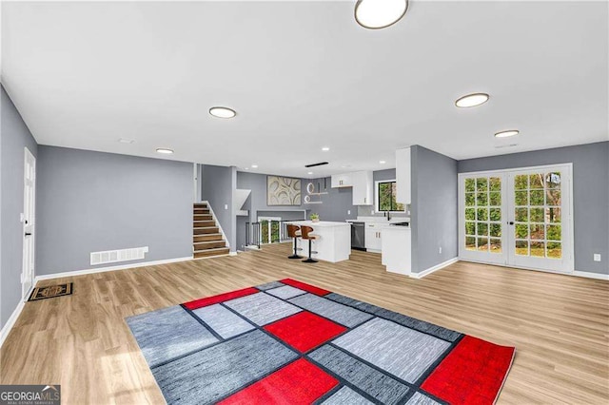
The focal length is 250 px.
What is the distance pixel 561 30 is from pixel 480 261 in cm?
545

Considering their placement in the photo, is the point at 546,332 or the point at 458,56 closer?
the point at 458,56

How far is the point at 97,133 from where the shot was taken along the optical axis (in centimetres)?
387

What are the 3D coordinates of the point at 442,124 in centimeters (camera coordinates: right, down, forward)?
(188, -107, 343)

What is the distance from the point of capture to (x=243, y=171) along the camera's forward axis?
27.8 feet

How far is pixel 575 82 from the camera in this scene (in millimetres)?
2254

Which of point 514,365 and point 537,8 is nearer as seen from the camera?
point 537,8

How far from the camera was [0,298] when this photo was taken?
2.40m

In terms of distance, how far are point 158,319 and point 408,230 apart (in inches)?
165

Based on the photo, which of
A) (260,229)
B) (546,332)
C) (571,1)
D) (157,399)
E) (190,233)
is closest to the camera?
(571,1)

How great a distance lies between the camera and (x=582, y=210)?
15.3 feet

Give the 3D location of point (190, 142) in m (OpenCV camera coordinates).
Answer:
(-1.97, -1.05, 4.37)

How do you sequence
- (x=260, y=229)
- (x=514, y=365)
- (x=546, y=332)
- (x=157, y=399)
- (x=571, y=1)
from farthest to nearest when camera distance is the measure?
(x=260, y=229)
(x=546, y=332)
(x=514, y=365)
(x=157, y=399)
(x=571, y=1)

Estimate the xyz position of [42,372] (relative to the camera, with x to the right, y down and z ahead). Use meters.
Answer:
(-2.01, 1.31, 1.94)

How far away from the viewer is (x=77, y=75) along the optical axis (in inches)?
83.2

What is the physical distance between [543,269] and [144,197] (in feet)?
28.0

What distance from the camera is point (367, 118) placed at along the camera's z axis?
321 centimetres

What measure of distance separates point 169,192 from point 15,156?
10.6 ft

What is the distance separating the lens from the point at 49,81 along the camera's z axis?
2213 mm

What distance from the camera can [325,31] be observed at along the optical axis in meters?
1.59

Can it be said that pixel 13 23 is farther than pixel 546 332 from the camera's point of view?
No

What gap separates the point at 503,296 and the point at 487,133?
2429 mm

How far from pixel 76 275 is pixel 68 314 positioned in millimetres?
2298
